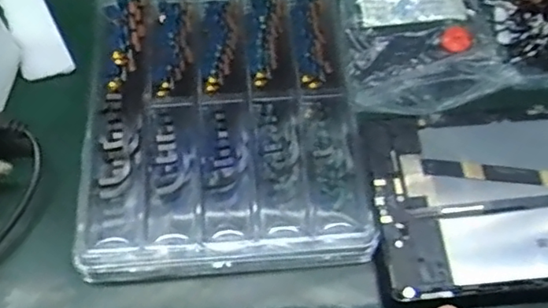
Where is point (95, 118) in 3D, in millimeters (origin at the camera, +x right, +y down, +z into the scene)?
(-145, -29, 485)

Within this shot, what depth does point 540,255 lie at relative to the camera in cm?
44.2

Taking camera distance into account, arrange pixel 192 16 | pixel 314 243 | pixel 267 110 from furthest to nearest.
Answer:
1. pixel 192 16
2. pixel 267 110
3. pixel 314 243

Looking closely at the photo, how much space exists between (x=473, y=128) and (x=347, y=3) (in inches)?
6.71

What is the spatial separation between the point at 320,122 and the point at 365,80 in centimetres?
6.9

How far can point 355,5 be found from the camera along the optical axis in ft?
1.83

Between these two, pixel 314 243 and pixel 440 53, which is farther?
pixel 440 53

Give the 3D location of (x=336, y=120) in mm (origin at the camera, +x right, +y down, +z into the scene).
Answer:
(52, -28, 495)

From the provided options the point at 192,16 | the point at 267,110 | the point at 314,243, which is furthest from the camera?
the point at 192,16

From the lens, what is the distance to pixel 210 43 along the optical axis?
53.2 cm

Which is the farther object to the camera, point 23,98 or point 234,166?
point 23,98

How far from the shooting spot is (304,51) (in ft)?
1.74

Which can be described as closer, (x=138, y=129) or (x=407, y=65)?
(x=138, y=129)

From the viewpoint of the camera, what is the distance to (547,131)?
1.607 feet

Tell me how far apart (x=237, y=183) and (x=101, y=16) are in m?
0.21

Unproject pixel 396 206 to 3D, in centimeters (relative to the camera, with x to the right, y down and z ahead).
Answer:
(9.4, 4.0, 45.4)

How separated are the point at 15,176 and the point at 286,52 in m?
0.25

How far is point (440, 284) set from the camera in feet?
1.39

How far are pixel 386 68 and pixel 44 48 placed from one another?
319 millimetres

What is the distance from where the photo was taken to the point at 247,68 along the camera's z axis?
20.53 inches

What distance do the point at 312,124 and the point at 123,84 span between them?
16.4 centimetres

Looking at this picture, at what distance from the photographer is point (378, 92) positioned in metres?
0.52

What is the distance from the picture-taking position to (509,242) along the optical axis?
1.465 feet
